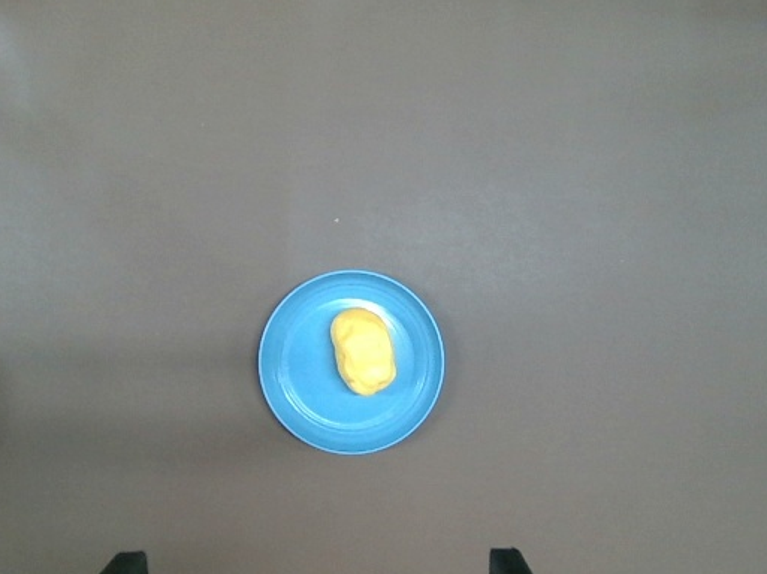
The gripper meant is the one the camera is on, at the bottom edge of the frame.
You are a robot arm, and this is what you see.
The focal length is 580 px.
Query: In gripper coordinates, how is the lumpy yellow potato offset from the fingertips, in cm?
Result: 1.9 centimeters right, then 1.7 centimeters up, then 42.7 centimeters forward.
